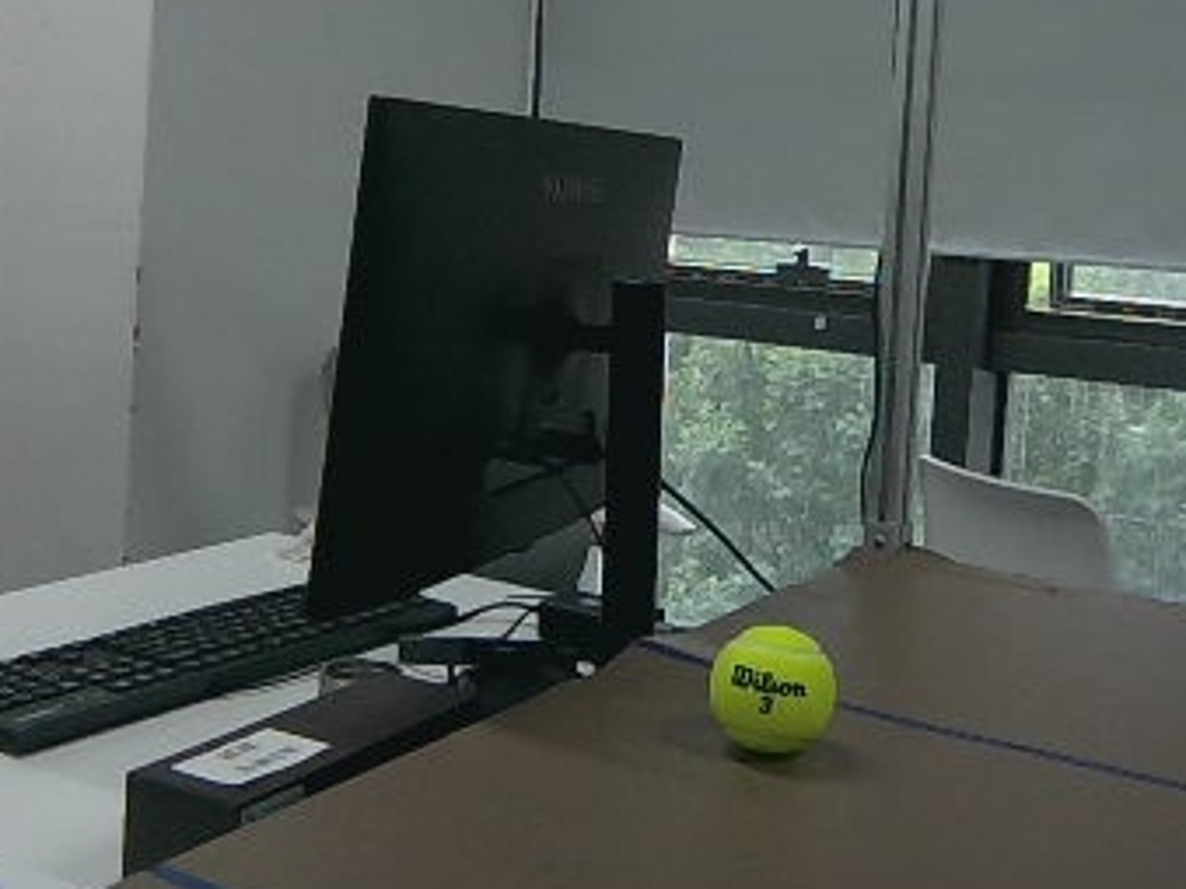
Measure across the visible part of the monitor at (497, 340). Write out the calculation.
True span ≈ 31.0 cm
Opposite edges: (483, 562), (513, 118)
Span in pixels = √((513 − 483)² + (562 − 118)²) = 445 px
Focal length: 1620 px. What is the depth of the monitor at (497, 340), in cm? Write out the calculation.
Depth = focal length × true span ÷ span in pixels = 1620 × 31.0 ÷ 445 = 112.9 cm
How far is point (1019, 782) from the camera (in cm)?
86.4
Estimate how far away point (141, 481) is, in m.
2.275
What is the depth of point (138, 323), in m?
2.258
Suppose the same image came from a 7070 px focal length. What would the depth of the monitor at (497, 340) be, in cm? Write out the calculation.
Depth = focal length × true span ÷ span in pixels = 7070 × 31.0 ÷ 445 = 492.5 cm
